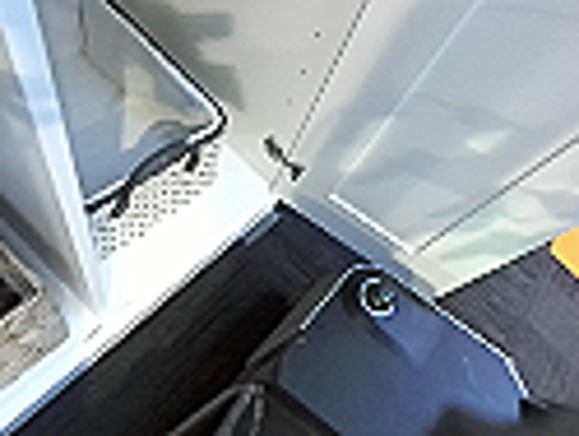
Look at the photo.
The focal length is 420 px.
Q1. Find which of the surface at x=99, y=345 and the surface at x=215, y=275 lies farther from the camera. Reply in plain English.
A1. The surface at x=215, y=275.

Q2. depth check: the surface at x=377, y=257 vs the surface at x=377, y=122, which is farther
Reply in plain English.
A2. The surface at x=377, y=257 lies farther out.

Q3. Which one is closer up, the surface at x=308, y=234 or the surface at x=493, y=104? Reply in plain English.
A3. It looks like the surface at x=493, y=104 is nearer.

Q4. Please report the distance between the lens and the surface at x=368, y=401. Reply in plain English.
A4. Roughly 511 mm from the viewpoint.

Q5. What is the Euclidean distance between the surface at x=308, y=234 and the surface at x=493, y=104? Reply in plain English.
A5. Estimated: 509 mm.

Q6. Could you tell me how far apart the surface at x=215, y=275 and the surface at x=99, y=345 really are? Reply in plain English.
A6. 246 mm or so.

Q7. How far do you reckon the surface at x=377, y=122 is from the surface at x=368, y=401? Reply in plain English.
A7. My estimate is 395 mm.

